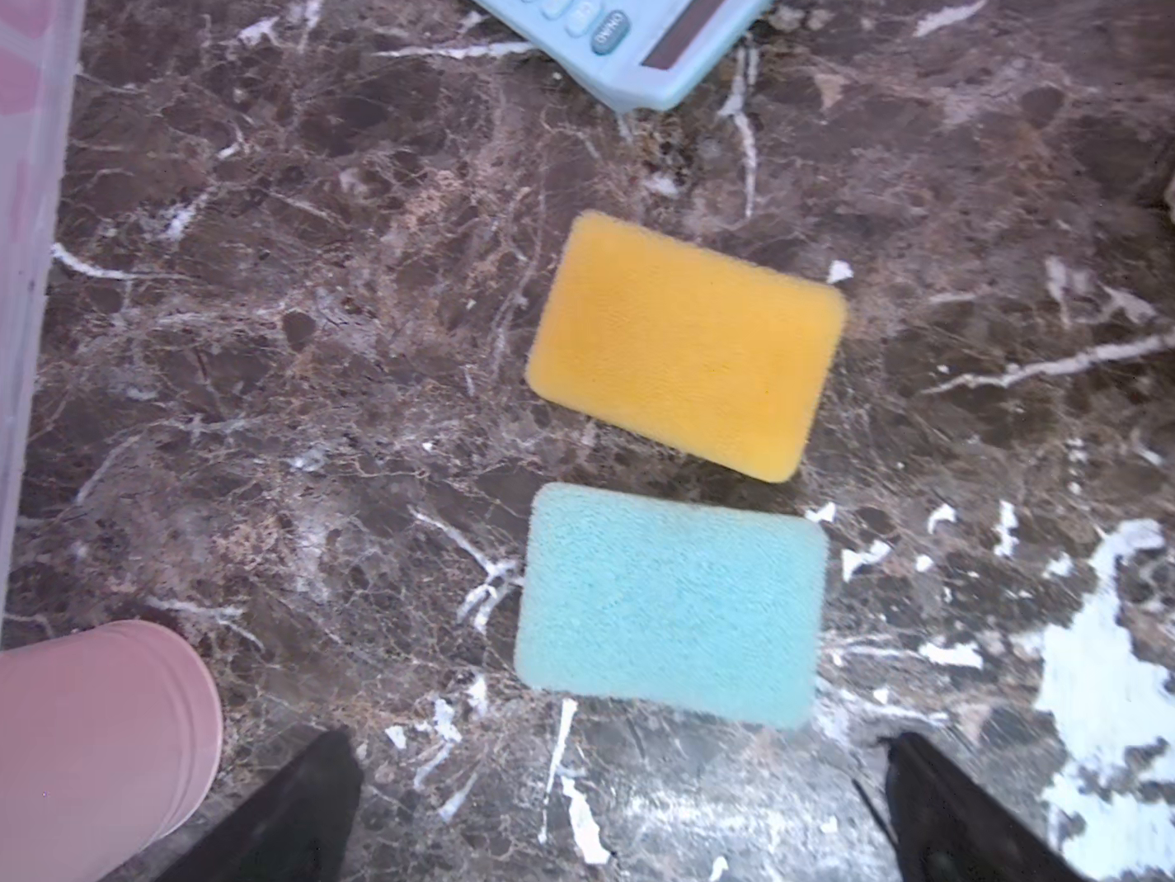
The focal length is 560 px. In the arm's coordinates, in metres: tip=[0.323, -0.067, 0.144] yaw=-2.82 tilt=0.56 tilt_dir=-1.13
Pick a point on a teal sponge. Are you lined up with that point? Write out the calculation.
Teal sponge: pixel (672, 606)
Spot straight below the gripper: (642, 621)
Error right in the image ≈ 0.011 m
Error up in the image ≈ 0.005 m
Image right, in the arm's axes = (cos(yaw), sin(yaw)) = (cos(-2.82), sin(-2.82)) = (-0.949, -0.316)
Image up, in the arm's axes = (-sin(yaw), cos(yaw)) = (0.316, -0.949)
Move = error right · image right + error up · image up = 0.011 · (-0.949, -0.316) + 0.005 · (0.316, -0.949) = (-0.009, -0.008) m
Goal = tip + move = (0.323, -0.067) + (-0.009, -0.008) = (0.314, -0.075) m
Distance to move = √((-0.009)² + (-0.008)²) = 0.012 m
Lined up (within 0.02 m)? 0.012 < 0.02, so yes
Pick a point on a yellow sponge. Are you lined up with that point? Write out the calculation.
Yellow sponge: pixel (684, 343)
Spot straight below the gripper: (642, 621)
Error right in the image ≈ 0.016 m
Error up in the image ≈ 0.096 m
Image right, in the arm's axes = (cos(yaw), sin(yaw)) = (cos(-2.82), sin(-2.82)) = (-0.949, -0.316)
Image up, in the arm's axes = (-sin(yaw), cos(yaw)) = (0.316, -0.949)
Move = error right · image right + error up · image up = 0.016 · (-0.949, -0.316) + 0.096 · (0.316, -0.949) = (0.015, -0.096) m
Goal = tip + move = (0.323, -0.067) + (0.015, -0.096) = (0.338, -0.163) m
Distance to move = √(0.015² + (-0.096)²) = 0.097 m
Lined up (within 0.02 m)? 0.097 ≥ 0.02, so no
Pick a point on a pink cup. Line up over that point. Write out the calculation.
Pink cup: pixel (16, 750)
Spot straight below the gripper: (642, 621)
Error right in the image ≈ -0.195 m
Error up in the image ≈ -0.031 m
Image right, in the arm's axes = (cos(yaw), sin(yaw)) = (cos(-2.82), sin(-2.82)) = (-0.949, -0.316)
Image up, in the arm's axes = (-sin(yaw), cos(yaw)) = (0.316, -0.949)
Move = error right · image right + error up · image up = -0.195 · (-0.949, -0.316) + (-0.031) · (0.316, -0.949) = (0.175, 0.091) m
Goal = tip + move = (0.323, -0.067) + (0.175, 0.091) = (0.498, 0.024) m
Distance to move = √(0.175² + 0.091²) = 0.197 m
Lined up before the move (within 0.02 m)? 0.197 ≥ 0.02, so no
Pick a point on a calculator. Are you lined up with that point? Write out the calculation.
Calculator: pixel (617, 13)
Spot straight below the gripper: (642, 621)
Error right in the image ≈ -0.008 m
Error up in the image ≈ 0.219 m
Image right, in the arm's axes = (cos(yaw), sin(yaw)) = (cos(-2.82), sin(-2.82)) = (-0.949, -0.316)
Image up, in the arm's axes = (-sin(yaw), cos(yaw)) = (0.316, -0.949)
Move = error right · image right + error up · image up = -0.008 · (-0.949, -0.316) + 0.219 · (0.316, -0.949) = (0.077, -0.205) m
Goal = tip + move = (0.323, -0.067) + (0.077, -0.205) = (0.400, -0.272) m
Distance to move = √(0.077² + (-0.205)²) = 0.219 m
Lined up (within 0.02 m)? 0.219 ≥ 0.02, so no
